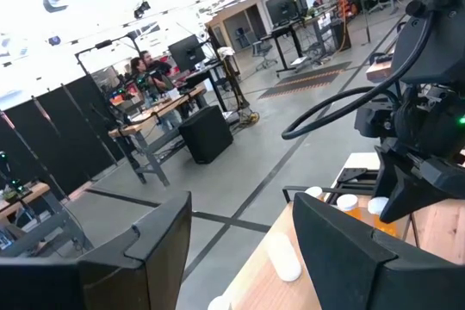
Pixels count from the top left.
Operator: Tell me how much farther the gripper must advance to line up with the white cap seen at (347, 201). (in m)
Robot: about 0.237 m
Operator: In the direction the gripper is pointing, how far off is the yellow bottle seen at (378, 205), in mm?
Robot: about 203 mm
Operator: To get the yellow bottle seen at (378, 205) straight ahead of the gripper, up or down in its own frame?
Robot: down
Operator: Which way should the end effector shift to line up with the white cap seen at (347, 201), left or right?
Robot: right
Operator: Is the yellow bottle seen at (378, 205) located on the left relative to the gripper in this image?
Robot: no
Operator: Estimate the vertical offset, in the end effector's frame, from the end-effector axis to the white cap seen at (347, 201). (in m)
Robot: 0.128 m down
